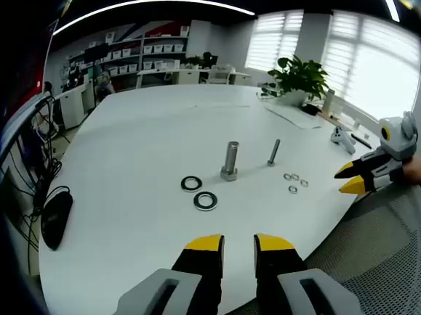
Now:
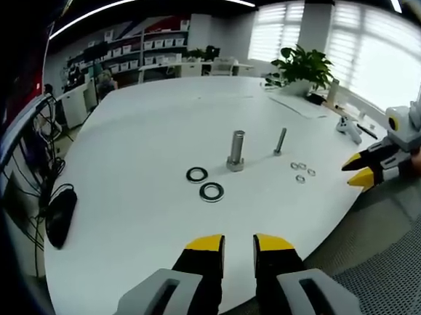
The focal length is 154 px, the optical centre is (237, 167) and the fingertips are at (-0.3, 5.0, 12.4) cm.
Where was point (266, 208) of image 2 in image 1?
[259, 217]
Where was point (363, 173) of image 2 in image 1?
[354, 180]
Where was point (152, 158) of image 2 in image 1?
[147, 165]
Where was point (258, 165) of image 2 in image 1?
[252, 175]
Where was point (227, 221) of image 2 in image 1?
[221, 228]
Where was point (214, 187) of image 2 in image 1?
[208, 196]
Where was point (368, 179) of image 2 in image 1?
[359, 186]
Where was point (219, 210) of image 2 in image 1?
[212, 218]
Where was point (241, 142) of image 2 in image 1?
[235, 153]
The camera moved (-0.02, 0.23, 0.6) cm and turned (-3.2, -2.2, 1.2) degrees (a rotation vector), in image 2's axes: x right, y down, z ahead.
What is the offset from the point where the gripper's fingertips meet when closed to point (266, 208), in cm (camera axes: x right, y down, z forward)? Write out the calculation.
In image 1: (259, 217)
Lens distortion: small
Without the rotation = (259, 217) rotated by (3.2, 2.2, -1.2) degrees = (266, 207)
Shift in y = 207 - 208 = -1 px, too small to triangulate
Depth by eye ≈ 21.6 cm
Right of the camera ≈ 4.3 cm
Down from the camera ≈ 6.0 cm
From the fingertips = (right, down, depth) - fingertips = (4.3, 6.0, 21.6) - (-0.3, 5.0, 12.4) = (4.6, 1.0, 9.2) cm
Between the fingers? no
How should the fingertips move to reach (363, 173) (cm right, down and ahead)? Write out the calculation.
In image 1: (354, 180)
Lens distortion: too large to triangulate
Depth by eye ≈ 19.2 cm
Right of the camera ≈ 20.9 cm
Down from the camera ≈ 0.9 cm
From the fingertips = (right, down, depth) - fingertips = (20.9, 0.9, 19.2) - (-0.3, 5.0, 12.4) = (21.2, -4.1, 6.8) cm
Between the fingers? no
